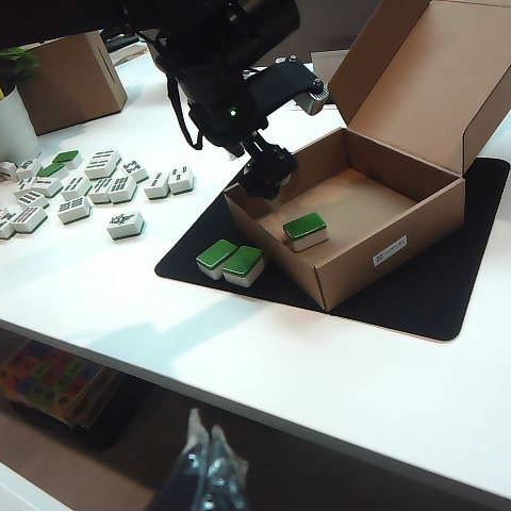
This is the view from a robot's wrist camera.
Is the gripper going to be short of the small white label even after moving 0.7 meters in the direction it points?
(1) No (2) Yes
(1)
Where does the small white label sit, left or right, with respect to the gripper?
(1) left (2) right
(2)
